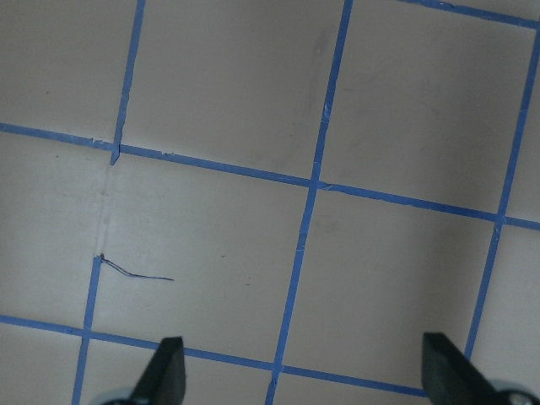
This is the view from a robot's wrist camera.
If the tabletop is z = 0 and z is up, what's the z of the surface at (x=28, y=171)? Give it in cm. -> 0.0 cm.
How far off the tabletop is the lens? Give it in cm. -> 48.5 cm.
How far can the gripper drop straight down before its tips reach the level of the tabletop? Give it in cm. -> 33.0 cm.
